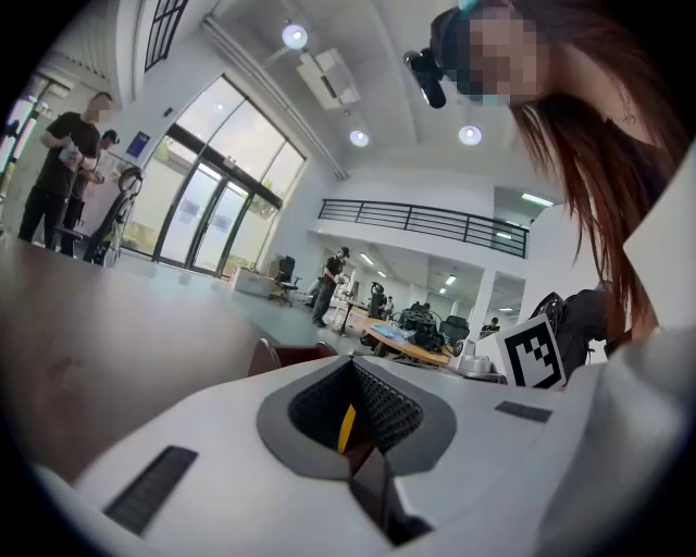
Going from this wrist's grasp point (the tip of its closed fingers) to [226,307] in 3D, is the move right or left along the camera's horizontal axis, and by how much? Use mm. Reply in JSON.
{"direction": "left", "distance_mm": 1737}

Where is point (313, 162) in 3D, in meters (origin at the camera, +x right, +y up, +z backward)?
(-1.065, 3.464, -4.324)

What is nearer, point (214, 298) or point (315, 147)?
point (214, 298)

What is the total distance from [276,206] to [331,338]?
12.206 ft

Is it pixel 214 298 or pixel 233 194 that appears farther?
pixel 233 194

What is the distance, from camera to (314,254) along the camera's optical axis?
545.5cm

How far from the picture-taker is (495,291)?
172.06 inches

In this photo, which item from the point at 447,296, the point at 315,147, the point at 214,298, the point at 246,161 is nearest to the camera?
the point at 214,298

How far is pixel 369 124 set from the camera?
3.722 metres

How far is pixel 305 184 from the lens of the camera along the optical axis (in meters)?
4.342

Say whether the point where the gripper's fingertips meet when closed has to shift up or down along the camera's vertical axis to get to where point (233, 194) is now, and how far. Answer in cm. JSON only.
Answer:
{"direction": "up", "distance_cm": 193.8}

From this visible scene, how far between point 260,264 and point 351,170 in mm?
4118

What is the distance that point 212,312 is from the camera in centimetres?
158.0

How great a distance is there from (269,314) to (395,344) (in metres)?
2.418

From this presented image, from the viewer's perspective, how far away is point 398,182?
412.7cm

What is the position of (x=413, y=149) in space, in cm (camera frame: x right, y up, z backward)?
(194.7, 383.3, -401.3)

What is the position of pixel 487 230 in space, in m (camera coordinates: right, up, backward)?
(3.108, 1.051, -2.960)

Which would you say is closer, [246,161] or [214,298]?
[214,298]

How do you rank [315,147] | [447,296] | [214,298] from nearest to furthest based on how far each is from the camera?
[214,298] < [315,147] < [447,296]

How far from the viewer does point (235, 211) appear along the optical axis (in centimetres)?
324.1

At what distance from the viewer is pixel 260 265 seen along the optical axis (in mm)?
3979

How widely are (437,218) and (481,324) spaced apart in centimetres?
252.6

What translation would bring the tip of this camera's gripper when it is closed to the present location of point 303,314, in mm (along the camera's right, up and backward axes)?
(-1048, -829, -3554)

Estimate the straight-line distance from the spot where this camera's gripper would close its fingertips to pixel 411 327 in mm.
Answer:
1122

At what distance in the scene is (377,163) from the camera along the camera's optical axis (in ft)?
14.721

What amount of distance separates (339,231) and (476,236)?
3429 millimetres

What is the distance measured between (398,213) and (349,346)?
3.348m
